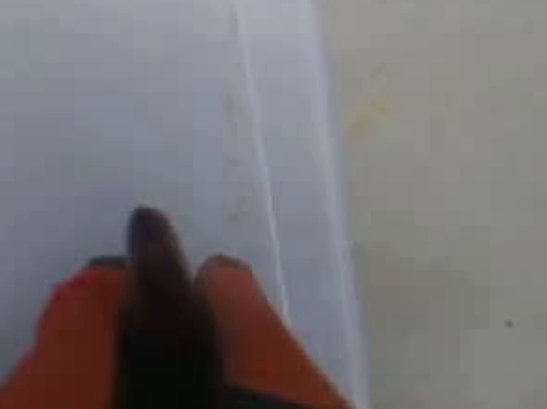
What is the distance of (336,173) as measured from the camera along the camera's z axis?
24.6 centimetres

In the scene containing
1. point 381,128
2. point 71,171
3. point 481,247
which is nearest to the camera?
point 71,171

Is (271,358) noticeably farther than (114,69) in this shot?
No

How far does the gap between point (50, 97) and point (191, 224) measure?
0.167ft

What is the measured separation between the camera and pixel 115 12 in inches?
7.58

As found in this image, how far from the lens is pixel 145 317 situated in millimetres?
99

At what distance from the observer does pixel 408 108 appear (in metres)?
0.279

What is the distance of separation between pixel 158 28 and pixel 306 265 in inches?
3.01

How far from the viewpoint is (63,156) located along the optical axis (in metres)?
0.188

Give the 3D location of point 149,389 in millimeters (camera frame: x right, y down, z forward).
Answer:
(-11, 17, 86)

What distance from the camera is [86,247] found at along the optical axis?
0.195 metres

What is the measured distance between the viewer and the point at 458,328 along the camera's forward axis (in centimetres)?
31.3

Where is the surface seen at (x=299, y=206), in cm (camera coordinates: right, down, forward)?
(0.7, 0.0, 23.8)

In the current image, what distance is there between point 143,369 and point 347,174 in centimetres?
17.0

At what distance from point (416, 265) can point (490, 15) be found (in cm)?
8.7

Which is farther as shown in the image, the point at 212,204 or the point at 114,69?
the point at 212,204

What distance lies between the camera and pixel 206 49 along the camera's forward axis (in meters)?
0.214

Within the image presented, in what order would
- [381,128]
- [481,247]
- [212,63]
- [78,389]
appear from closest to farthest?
[78,389], [212,63], [381,128], [481,247]

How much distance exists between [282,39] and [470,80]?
0.097 m

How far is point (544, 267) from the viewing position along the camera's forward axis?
35.2 cm

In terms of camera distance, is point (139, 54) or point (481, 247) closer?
point (139, 54)

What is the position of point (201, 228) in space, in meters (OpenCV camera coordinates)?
(-0.017, 0.006, 0.220)

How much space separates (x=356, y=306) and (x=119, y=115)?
0.101m
